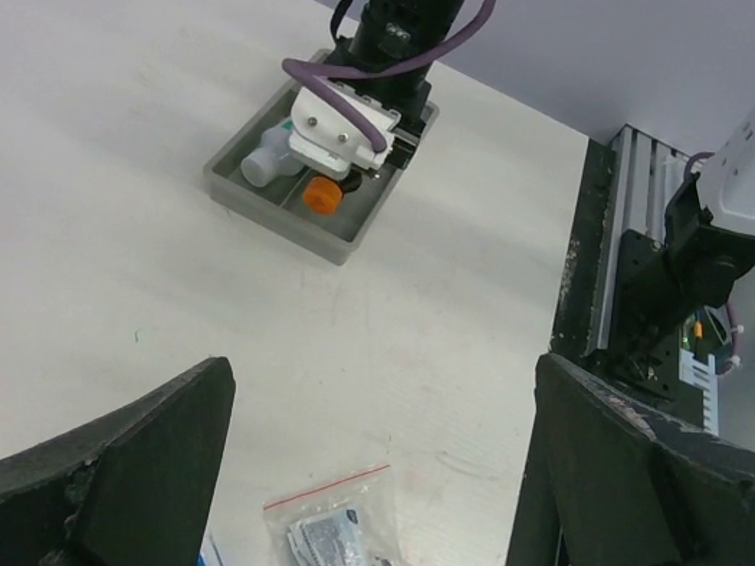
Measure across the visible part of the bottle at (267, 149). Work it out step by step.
Real size ≈ 4.0 cm
Endpoints: (262, 135), (278, 176)
Apparent size = sqrt((278 - 262)^2 + (176 - 135)^2) = 44 px
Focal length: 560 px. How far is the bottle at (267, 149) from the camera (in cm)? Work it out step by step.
Distance = focal length * real size / apparent size = 560 * 4.0 / 44 = 50.9 cm
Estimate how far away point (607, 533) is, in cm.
9.9
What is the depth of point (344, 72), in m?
0.370
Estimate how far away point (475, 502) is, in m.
0.410
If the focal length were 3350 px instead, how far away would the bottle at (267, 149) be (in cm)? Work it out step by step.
Distance = focal length * real size / apparent size = 3350 * 4.0 / 44 = 304.5 cm
